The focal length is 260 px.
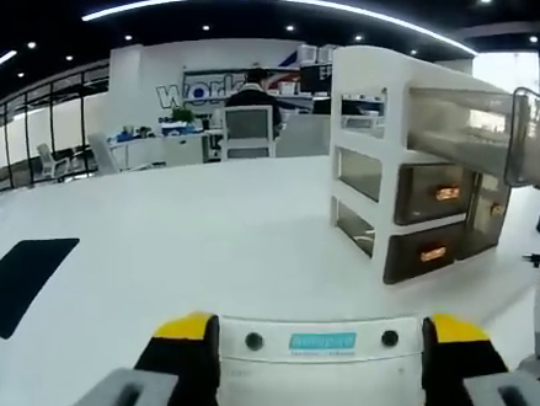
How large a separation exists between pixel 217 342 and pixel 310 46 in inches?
219.53

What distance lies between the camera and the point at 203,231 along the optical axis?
1.339 ft

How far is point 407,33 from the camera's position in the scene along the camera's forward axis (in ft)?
12.58

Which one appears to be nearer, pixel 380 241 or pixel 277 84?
pixel 380 241

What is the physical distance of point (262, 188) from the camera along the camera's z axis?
61.1cm

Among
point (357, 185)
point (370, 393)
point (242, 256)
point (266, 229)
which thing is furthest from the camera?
point (266, 229)

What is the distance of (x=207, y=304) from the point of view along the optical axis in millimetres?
247

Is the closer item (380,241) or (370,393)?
(370,393)

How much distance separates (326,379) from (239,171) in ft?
2.30

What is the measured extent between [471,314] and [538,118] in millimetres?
196

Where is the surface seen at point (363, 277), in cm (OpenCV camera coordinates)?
(10.3, 8.5, 27.1)

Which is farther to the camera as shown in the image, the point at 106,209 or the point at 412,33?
the point at 412,33

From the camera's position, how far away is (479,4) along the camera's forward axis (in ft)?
6.45

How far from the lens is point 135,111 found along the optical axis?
14.652 feet

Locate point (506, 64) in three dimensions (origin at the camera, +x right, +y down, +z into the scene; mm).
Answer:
(4262, -2669, 2795)

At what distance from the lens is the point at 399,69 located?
0.18 m

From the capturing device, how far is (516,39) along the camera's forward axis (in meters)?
2.24

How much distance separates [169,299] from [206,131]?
2765mm

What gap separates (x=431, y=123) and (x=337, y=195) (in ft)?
0.58

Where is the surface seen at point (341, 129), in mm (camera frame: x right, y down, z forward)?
(88, -93, 309)

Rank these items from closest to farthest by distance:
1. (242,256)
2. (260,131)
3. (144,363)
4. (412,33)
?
1. (144,363)
2. (242,256)
3. (260,131)
4. (412,33)

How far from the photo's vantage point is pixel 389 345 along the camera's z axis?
0.09 metres

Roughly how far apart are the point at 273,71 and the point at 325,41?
1337 mm
